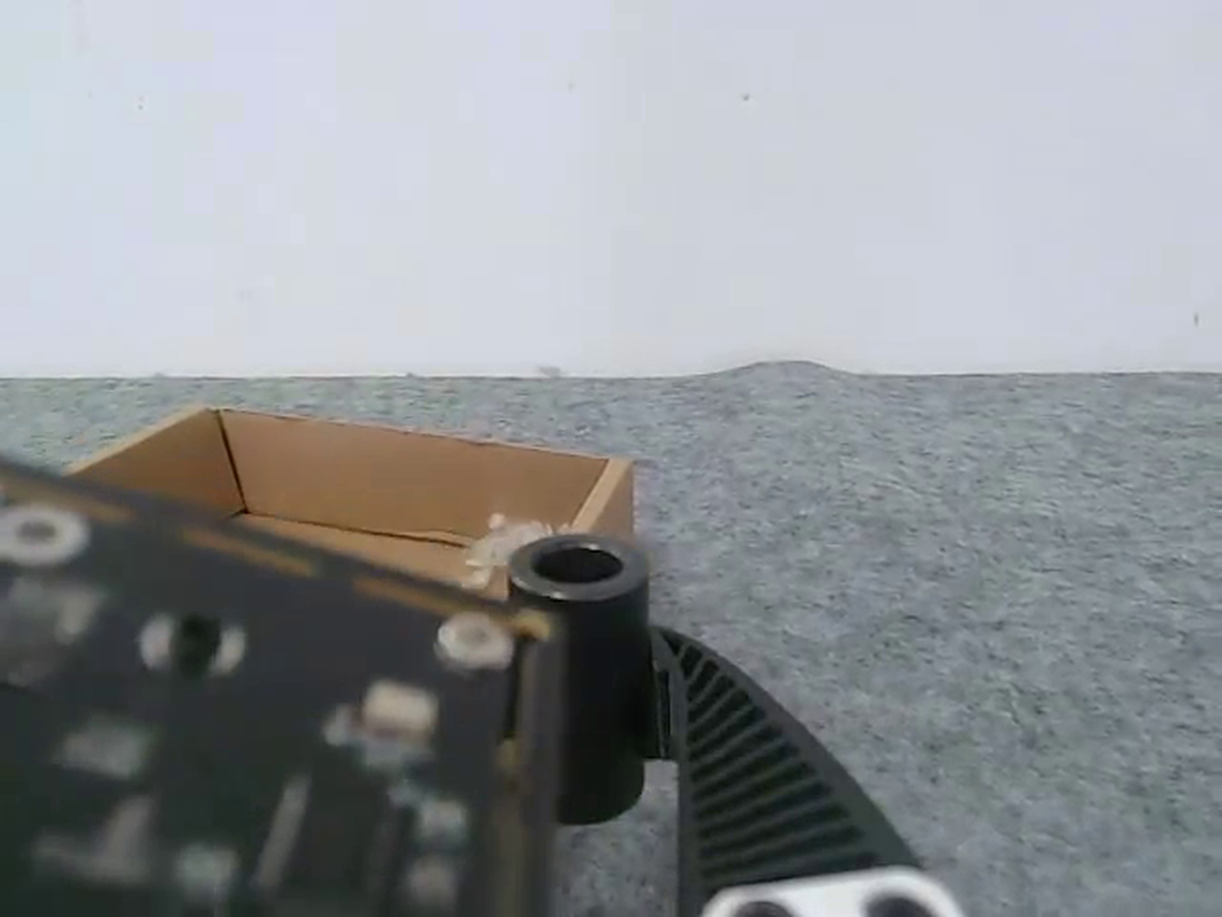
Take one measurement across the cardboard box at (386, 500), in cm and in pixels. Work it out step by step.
True size ≈ 15.9 cm
Edge pixels: (88, 460), (631, 533)
Size in the image = √((631 − 88)² + (533 − 460)²) = 548 px
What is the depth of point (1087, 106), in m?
0.384
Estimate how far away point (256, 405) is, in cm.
39.7
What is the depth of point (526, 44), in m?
0.372
